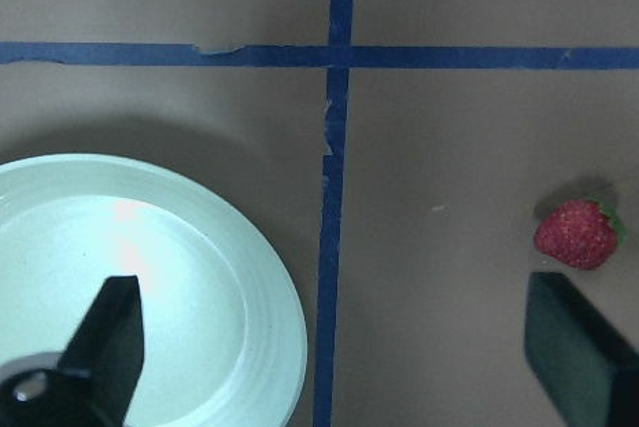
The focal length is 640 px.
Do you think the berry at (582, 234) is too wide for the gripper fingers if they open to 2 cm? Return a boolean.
true
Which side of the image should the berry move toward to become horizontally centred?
left
